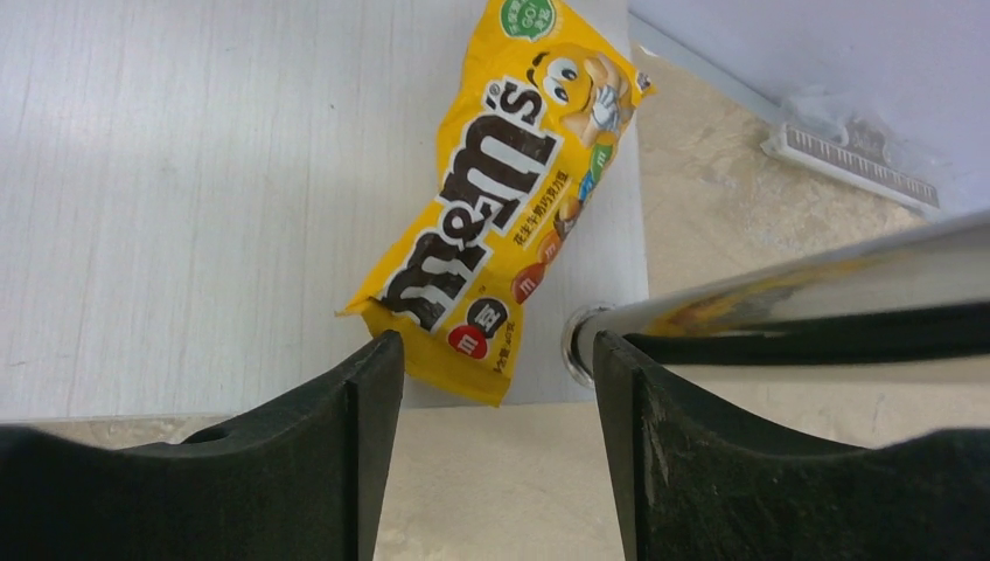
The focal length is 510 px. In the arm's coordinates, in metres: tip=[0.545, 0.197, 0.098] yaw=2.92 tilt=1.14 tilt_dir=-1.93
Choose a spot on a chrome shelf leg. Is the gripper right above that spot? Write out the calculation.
Chrome shelf leg: pixel (794, 286)
Going straight down, the gripper lands at: (498, 340)
Error right in the picture ≈ 0.038 m
Error up in the picture ≈ 0.002 m
Picture right, in the arm's axes = (cos(yaw), sin(yaw)) = (cos(2.92), sin(2.92)) = (-0.976, 0.220)
Picture up, in the arm's axes = (-sin(yaw), cos(yaw)) = (-0.220, -0.976)
Move = error right × picture right + error up × picture up = 0.038 × (-0.976, 0.220) + 0.002 × (-0.220, -0.976) = (-0.038, 0.006) m
Target = tip + move = (0.545, 0.197) + (-0.038, 0.006) = (0.507, 0.203) m
Distance to move = √((-0.038)² + 0.006²) = 0.038 m
Lined up (within 0.02 m)? 0.038 ≥ 0.02, so no
